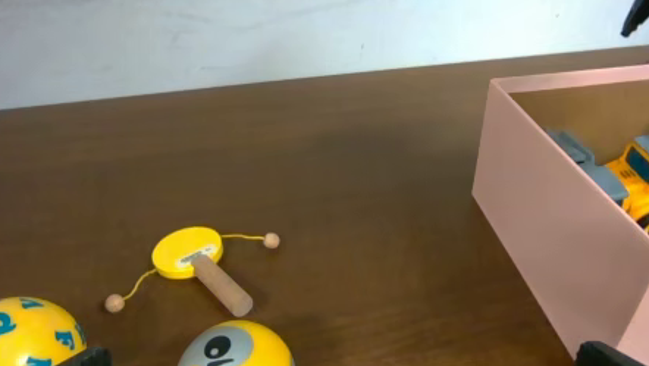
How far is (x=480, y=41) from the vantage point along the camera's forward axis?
2.062 ft

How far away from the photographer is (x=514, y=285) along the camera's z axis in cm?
31.3

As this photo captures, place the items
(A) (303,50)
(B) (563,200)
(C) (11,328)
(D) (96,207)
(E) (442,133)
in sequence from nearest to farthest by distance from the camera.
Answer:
(C) (11,328), (B) (563,200), (D) (96,207), (E) (442,133), (A) (303,50)

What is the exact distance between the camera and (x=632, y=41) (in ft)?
2.17

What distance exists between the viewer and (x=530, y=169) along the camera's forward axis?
294mm

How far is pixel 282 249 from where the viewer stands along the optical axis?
0.36 metres

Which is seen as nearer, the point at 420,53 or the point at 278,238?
the point at 278,238

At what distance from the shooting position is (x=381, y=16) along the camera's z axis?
59.1cm

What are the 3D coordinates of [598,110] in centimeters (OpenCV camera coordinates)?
(21.1, -5.6, 35.7)

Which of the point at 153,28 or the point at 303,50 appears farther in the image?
the point at 303,50

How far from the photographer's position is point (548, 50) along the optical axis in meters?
0.65

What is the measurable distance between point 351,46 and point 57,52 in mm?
340

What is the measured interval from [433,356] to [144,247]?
0.746 ft

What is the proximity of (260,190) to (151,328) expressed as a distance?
15.5 cm

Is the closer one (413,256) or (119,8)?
(413,256)

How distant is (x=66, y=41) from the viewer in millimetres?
553

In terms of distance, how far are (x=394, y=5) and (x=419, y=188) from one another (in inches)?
11.15

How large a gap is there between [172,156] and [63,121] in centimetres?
16.7

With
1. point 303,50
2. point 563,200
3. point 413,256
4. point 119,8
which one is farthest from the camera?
point 303,50

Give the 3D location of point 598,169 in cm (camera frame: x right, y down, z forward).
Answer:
(18.9, -0.9, 31.8)

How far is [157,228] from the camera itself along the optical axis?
38.4 centimetres

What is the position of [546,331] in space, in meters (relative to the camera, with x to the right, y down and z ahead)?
(0.137, 0.091, 0.281)

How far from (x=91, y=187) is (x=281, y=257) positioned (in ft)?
0.68
